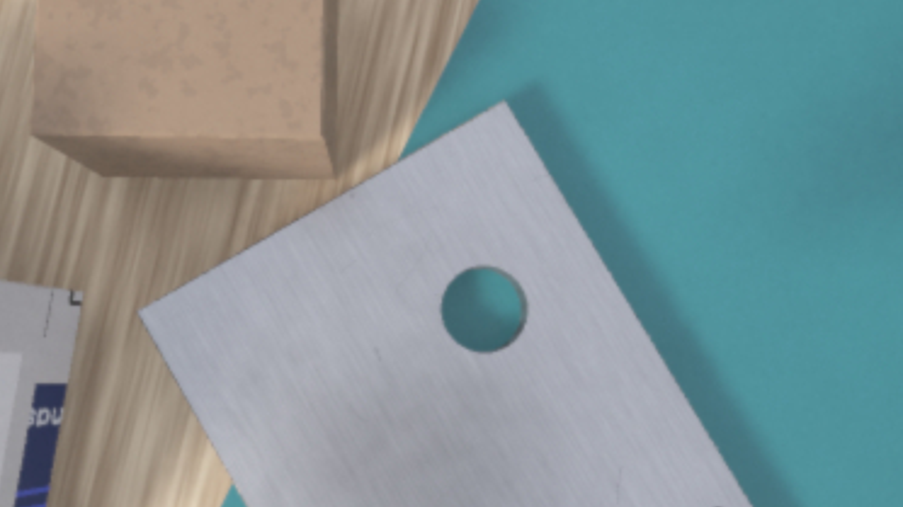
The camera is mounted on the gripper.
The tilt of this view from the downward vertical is 8 degrees.
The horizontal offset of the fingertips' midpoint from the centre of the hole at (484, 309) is 5cm.
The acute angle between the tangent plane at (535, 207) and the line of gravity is 90 degrees.
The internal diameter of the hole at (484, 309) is 2cm.
